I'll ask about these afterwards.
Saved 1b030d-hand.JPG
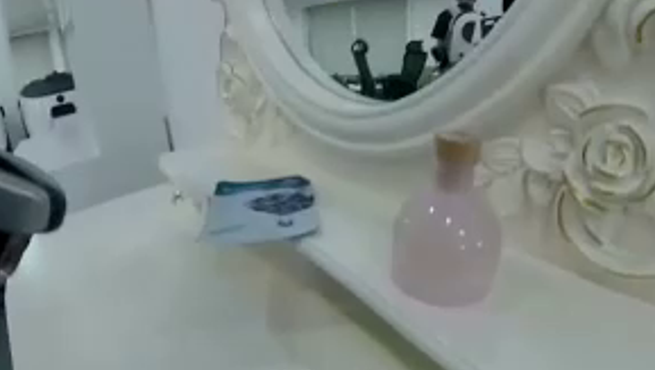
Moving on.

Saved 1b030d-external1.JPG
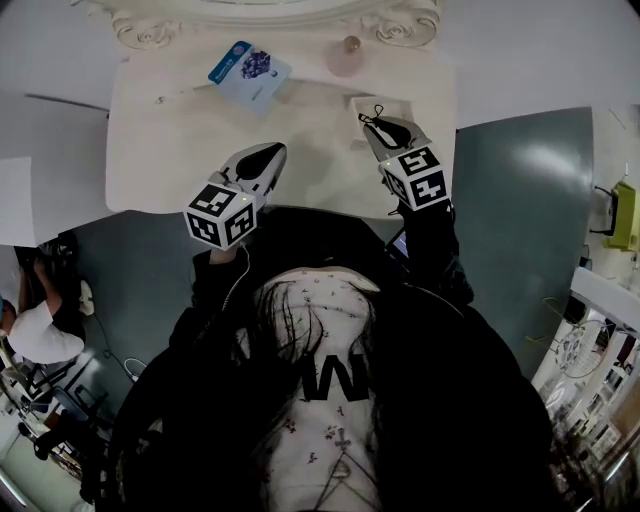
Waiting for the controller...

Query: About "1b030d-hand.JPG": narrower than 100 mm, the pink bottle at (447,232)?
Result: yes
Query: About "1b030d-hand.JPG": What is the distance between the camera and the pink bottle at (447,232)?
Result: 210 mm
